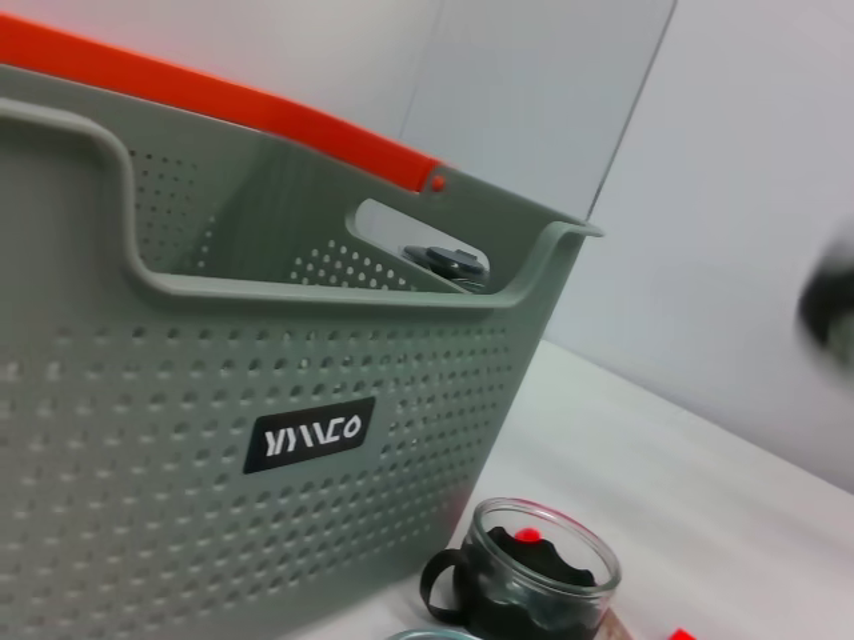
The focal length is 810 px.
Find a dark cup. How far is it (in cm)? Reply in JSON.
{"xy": [547, 590], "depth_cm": 36.2}
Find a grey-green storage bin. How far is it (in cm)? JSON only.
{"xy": [194, 290], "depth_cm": 21.5}
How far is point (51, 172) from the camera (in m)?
0.182
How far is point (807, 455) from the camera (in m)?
0.868
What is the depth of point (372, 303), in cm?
26.9
